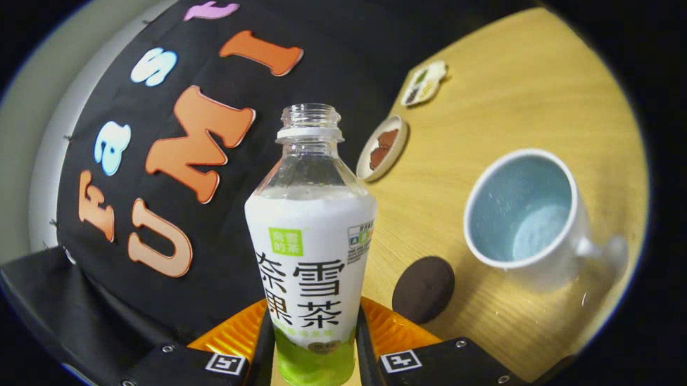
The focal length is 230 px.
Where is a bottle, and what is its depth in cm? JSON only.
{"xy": [310, 205], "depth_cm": 7.7}
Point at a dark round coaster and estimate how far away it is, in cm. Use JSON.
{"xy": [425, 286], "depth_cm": 20.0}
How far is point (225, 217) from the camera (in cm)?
67.0
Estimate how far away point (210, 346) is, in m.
0.076
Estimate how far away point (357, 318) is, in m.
0.110
